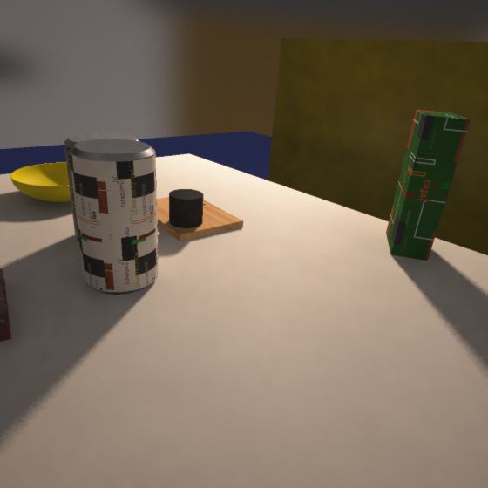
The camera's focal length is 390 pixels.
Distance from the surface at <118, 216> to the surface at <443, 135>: 0.324 meters
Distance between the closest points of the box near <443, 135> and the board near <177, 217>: 0.181 meters
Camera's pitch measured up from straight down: 65°
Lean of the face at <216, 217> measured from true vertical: 90°
